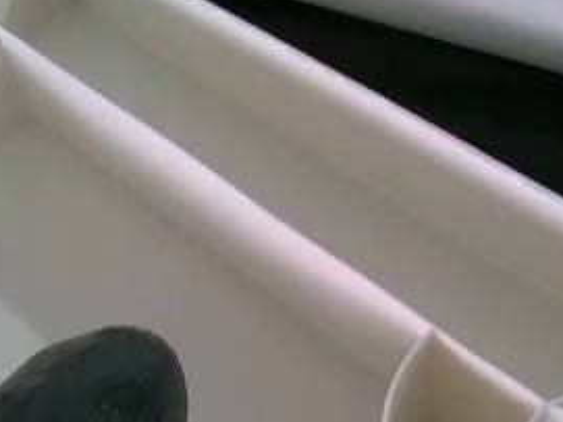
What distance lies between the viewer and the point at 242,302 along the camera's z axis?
228 millimetres

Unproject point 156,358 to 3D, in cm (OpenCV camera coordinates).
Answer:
(-1.3, 1.6, 9.1)

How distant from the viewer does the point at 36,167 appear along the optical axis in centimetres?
28.0

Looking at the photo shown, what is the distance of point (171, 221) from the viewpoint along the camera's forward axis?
9.87 inches

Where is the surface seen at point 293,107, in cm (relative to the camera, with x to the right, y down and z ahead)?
(0.4, -3.0, 26.0)

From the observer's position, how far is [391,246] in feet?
0.77

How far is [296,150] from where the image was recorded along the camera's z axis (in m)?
0.27

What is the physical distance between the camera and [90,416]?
0.07 m

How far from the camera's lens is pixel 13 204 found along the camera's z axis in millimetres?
270

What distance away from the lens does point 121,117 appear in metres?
0.24

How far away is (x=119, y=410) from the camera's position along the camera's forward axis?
0.266 ft

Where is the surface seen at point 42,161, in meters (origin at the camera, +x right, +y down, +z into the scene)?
(-0.075, -0.015, 0.282)
